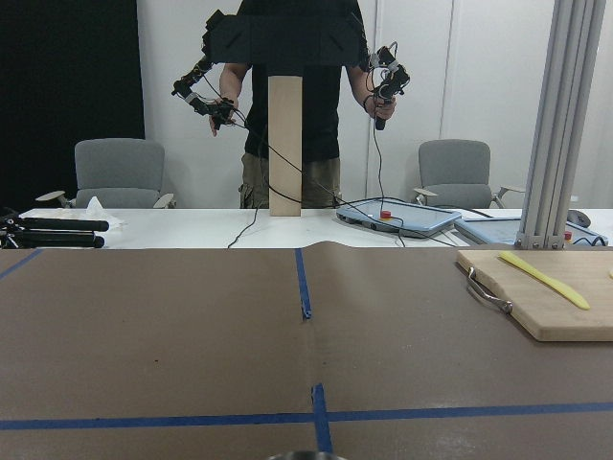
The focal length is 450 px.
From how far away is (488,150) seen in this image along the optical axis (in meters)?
2.506

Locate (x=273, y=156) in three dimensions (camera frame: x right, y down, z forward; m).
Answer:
(-0.096, -0.217, 1.275)

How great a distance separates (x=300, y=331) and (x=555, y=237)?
0.484m

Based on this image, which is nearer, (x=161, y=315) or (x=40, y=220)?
(x=161, y=315)

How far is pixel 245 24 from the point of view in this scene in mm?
1172

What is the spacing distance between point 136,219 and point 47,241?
348 mm

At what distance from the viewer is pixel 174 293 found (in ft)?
1.803

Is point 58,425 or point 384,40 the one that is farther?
point 384,40

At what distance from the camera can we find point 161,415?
34.0cm

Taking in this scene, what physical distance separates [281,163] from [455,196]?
4.849 ft

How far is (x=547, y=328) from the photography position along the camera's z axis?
44.4 cm

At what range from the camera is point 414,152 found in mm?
2629

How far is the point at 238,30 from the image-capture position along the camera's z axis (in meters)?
1.175

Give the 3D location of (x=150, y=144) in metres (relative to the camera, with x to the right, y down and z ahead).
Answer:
(-0.775, -0.439, 2.211)

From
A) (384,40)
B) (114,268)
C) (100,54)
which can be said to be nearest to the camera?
(114,268)

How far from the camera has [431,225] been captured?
3.730 feet

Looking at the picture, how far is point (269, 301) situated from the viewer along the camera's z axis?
533mm

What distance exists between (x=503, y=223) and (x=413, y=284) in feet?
2.281

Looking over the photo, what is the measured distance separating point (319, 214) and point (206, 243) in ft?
1.330

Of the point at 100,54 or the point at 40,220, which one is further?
the point at 100,54

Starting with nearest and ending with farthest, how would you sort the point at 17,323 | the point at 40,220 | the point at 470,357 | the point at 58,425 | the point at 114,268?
the point at 58,425
the point at 470,357
the point at 17,323
the point at 114,268
the point at 40,220

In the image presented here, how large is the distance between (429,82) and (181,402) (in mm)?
2502

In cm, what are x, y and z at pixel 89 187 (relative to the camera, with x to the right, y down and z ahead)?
(-108.8, -22.6, 222.8)
